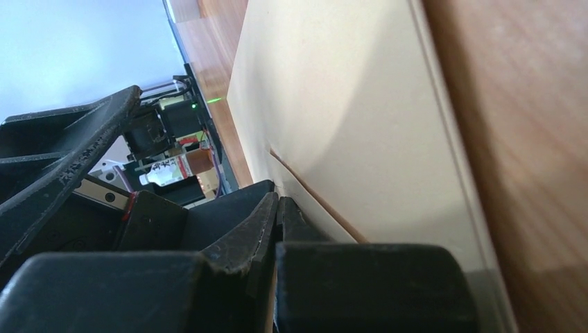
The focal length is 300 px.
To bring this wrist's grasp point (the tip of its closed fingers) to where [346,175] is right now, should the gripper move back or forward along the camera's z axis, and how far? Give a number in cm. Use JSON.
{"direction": "back", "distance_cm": 6.2}

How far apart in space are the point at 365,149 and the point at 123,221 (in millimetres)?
171

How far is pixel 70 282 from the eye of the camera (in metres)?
0.032

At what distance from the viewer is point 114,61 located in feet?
2.412

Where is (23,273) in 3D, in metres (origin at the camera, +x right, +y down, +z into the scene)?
(-0.029, 0.012, 0.033)

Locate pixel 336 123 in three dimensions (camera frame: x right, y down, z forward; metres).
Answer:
(0.013, -0.011, 0.082)

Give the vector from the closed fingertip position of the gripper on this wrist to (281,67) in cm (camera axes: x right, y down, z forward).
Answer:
(0.3, -5.3, -4.1)

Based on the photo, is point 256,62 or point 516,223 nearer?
point 516,223

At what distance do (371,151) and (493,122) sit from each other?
0.033 metres

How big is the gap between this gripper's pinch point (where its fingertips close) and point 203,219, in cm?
7.5

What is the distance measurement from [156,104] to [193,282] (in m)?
0.540

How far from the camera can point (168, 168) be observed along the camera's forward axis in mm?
911

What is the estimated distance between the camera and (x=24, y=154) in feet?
0.461

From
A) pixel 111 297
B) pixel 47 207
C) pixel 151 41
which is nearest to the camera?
pixel 111 297

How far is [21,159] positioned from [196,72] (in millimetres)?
377

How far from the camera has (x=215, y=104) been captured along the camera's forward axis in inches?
14.23

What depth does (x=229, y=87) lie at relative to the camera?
226 mm

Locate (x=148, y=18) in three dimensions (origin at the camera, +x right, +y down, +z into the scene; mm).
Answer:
(-327, -337, 679)

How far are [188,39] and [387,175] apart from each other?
16.26 inches

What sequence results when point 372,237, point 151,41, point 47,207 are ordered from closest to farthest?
point 372,237, point 47,207, point 151,41

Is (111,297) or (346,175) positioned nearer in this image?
(111,297)

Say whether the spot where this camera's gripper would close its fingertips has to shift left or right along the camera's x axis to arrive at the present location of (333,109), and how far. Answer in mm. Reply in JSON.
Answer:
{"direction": "right", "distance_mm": 17}

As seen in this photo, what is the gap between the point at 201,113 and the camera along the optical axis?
0.542m

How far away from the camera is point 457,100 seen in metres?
0.042

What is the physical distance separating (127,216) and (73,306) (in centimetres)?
17.4

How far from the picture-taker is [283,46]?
0.099 metres
